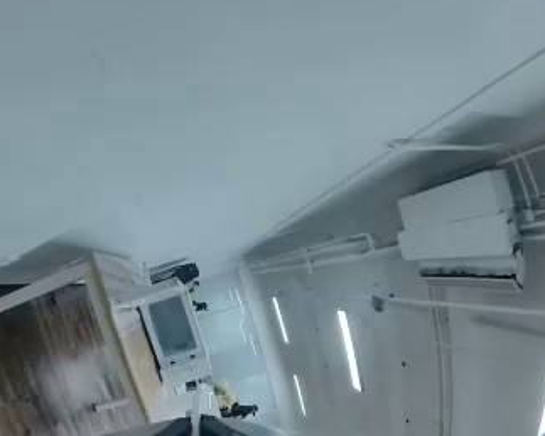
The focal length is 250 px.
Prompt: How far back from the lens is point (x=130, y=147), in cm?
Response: 48.9 cm.

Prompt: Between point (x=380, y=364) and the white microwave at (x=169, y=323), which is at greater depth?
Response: Point (x=380, y=364).

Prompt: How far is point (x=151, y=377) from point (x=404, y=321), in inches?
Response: 131.7 in.

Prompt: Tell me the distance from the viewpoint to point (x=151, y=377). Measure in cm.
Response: 78.9 cm.

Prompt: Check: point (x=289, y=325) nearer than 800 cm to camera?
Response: Yes.

